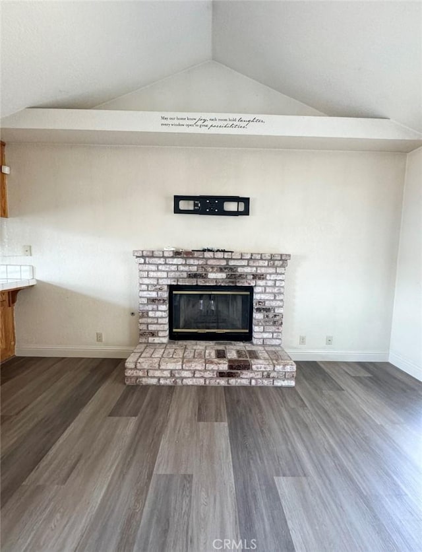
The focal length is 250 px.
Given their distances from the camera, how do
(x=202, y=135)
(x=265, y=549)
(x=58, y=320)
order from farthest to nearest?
(x=58, y=320) → (x=202, y=135) → (x=265, y=549)

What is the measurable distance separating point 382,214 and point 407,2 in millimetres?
1851

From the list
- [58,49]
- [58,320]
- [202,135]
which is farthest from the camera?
[58,320]

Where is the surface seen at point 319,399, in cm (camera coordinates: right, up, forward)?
(97, -110, 224)

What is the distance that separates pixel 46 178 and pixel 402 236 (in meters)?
4.12

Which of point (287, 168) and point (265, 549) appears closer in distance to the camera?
point (265, 549)

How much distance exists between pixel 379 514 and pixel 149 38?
11.7ft

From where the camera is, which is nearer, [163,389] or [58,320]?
[163,389]

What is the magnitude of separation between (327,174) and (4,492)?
3.67 meters

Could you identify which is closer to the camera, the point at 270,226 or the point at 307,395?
the point at 307,395

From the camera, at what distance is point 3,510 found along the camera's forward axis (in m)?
1.24

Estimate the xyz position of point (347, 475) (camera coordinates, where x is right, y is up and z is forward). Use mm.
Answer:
(802, -1170, 1474)

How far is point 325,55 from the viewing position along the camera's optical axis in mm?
2004

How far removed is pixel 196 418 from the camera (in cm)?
193

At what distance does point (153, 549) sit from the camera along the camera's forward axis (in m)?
1.08

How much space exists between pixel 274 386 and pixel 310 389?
34 centimetres

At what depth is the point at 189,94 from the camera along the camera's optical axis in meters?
2.68

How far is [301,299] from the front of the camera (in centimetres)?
298

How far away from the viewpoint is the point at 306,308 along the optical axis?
2984mm

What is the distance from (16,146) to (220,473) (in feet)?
12.0

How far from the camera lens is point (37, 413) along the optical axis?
1.97m

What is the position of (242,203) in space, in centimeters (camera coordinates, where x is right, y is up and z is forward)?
(36, 83, 285)

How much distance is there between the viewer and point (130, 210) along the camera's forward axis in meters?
2.88
